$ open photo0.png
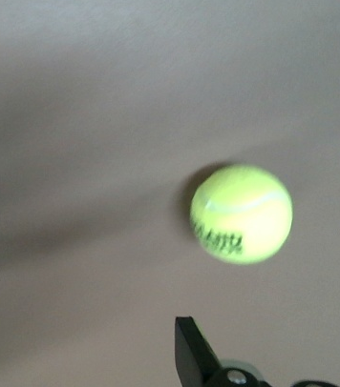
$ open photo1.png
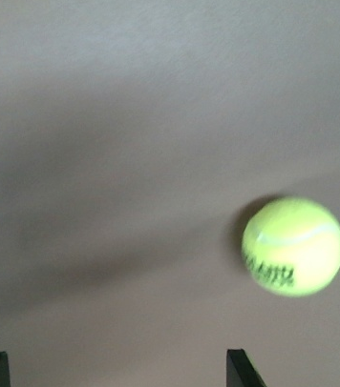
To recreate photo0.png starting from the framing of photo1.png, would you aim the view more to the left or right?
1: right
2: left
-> 1
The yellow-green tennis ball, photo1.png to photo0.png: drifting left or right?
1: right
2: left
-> 2
